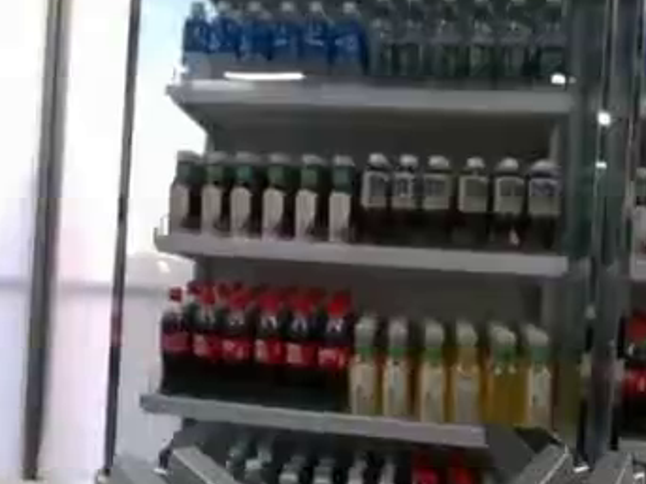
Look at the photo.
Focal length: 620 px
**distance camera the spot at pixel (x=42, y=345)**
~2.06 meters

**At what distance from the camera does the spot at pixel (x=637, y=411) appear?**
~1.23 meters

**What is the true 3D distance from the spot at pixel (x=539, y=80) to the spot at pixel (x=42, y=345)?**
~1.71 meters

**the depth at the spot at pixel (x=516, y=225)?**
~1.33 meters

